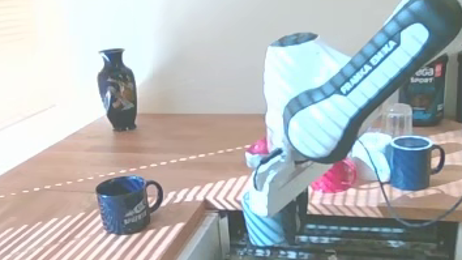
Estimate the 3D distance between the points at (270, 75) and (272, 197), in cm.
18.1
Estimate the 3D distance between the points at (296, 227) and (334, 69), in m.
0.29
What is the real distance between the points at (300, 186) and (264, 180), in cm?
9.7
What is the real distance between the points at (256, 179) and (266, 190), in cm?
2.3
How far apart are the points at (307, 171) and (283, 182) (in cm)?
6.3
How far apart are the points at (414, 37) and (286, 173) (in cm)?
30.1
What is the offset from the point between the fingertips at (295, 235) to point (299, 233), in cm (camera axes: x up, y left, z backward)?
0.5, -0.6, 0.7
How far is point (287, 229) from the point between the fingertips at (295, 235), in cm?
2.5
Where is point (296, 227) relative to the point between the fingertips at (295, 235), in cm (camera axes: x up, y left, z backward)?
1.6, 0.1, 2.7
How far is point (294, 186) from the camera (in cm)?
82.2
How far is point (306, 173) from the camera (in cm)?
84.0
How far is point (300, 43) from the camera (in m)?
0.71
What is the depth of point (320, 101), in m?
0.62
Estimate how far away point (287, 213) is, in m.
0.87
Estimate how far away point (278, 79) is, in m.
0.72
